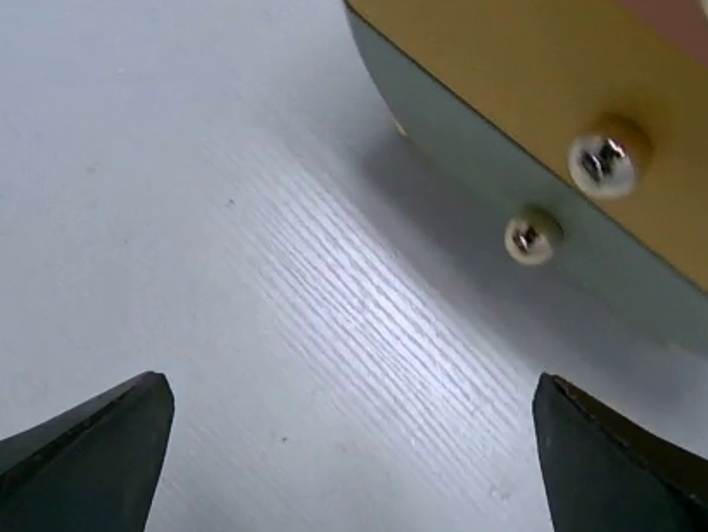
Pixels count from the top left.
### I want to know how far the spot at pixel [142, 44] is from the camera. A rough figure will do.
The spot at pixel [142, 44] sits about 14 inches away.

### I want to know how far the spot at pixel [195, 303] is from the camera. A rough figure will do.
The spot at pixel [195, 303] sits about 13 inches away.

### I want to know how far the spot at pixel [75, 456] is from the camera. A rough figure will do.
The spot at pixel [75, 456] sits about 4 inches away.

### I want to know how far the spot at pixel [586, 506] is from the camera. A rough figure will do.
The spot at pixel [586, 506] sits about 4 inches away.

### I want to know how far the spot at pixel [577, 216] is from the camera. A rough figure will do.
The spot at pixel [577, 216] sits about 9 inches away.

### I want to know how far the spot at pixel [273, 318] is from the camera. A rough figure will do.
The spot at pixel [273, 318] sits about 12 inches away.

